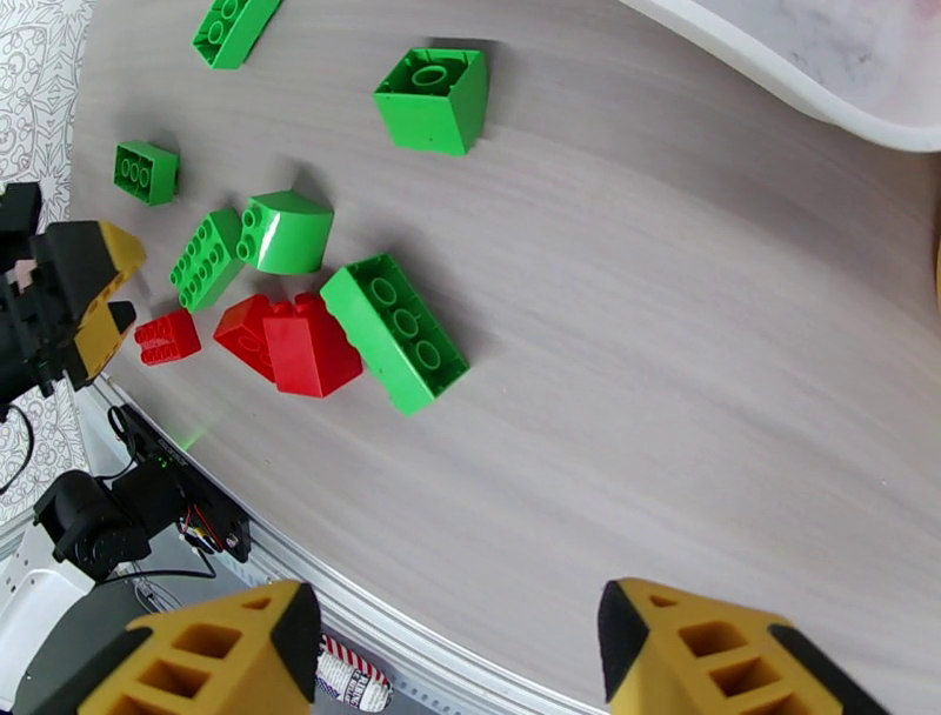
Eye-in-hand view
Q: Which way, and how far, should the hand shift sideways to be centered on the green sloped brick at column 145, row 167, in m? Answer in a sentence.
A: Compared with the fingertips, the green sloped brick at column 145, row 167 sits off to the side by 0.206 meters left.
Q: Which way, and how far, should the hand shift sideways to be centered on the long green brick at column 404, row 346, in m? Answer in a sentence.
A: Compared with the fingertips, the long green brick at column 404, row 346 sits off to the side by 0.027 meters left.
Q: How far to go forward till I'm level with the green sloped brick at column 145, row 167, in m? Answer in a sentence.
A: Looking down the gripper's axis, the fingertips are behind the green sloped brick at column 145, row 167 by 0.216 meters.
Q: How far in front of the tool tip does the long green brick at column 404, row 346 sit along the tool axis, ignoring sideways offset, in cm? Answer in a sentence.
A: The remaining forward travel before the fingers are even with the long green brick at column 404, row 346 is 12.3 centimeters.
